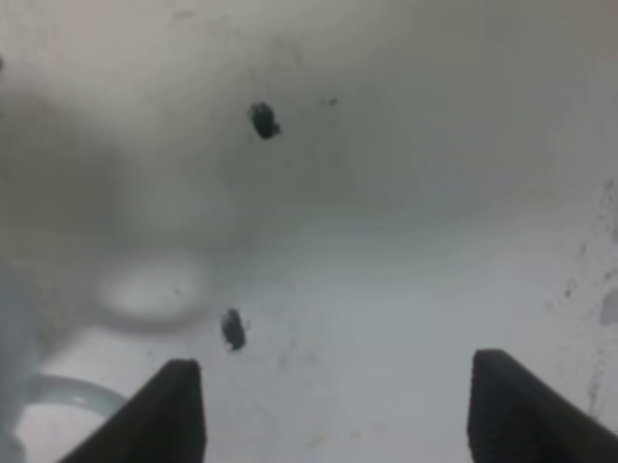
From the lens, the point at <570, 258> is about 7.6 inches away.
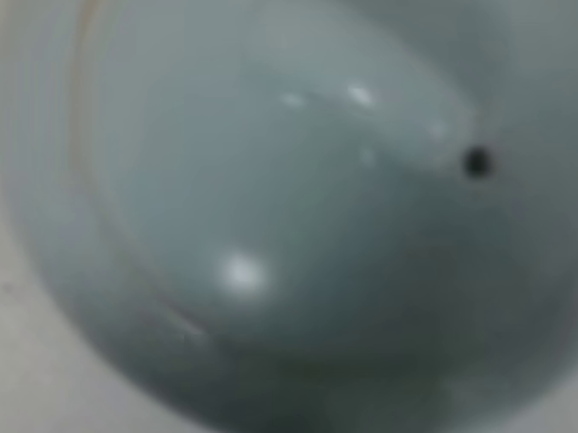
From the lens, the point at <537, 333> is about 6.8 inches away.
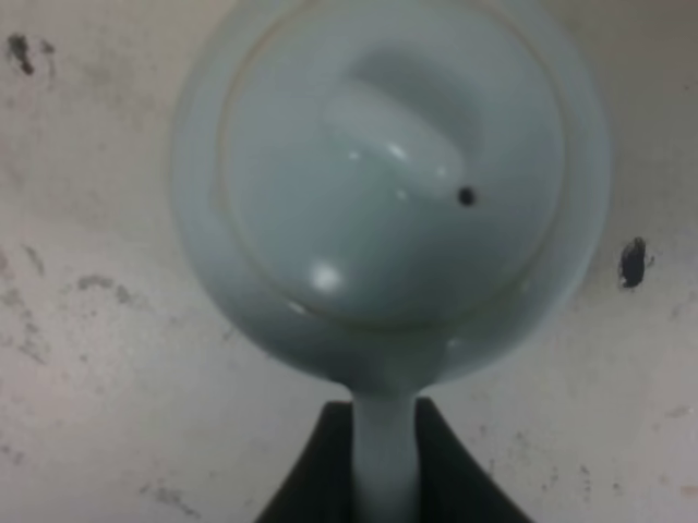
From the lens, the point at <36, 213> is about 6.5 inches away.
